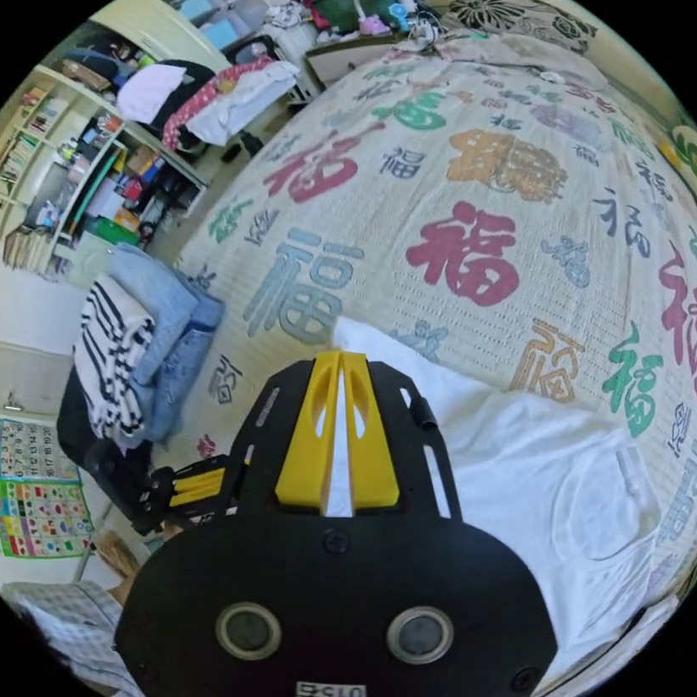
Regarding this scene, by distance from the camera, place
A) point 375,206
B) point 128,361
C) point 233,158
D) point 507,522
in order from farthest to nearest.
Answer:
point 233,158 → point 375,206 → point 128,361 → point 507,522

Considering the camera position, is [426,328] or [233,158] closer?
[426,328]

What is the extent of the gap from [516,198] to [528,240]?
0.064m

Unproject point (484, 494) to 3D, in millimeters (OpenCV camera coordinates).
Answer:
(122, 127, 166)

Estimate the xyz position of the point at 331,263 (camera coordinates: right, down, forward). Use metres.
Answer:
(-0.019, -0.100, 0.268)

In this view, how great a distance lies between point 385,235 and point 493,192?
148 millimetres

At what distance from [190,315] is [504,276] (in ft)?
1.188

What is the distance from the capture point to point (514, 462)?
16.4cm

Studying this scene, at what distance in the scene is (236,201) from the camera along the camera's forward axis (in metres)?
0.378

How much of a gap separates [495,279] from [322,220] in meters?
0.218

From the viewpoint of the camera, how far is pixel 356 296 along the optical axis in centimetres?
24.9

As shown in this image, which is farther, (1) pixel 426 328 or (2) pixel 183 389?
(2) pixel 183 389

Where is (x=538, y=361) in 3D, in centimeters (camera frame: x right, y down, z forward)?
(17.2, 1.0, 17.4)

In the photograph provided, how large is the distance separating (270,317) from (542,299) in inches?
11.84

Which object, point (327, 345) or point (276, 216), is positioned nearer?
point (327, 345)

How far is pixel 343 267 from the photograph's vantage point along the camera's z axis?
0.858ft

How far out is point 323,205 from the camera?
0.289 meters

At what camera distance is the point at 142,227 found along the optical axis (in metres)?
1.406

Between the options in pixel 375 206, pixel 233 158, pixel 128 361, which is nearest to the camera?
pixel 128 361

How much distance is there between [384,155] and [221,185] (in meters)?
1.575

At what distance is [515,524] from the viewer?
0.482 feet

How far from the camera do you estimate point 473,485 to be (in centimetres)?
17.2

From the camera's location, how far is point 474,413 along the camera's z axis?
0.614 feet
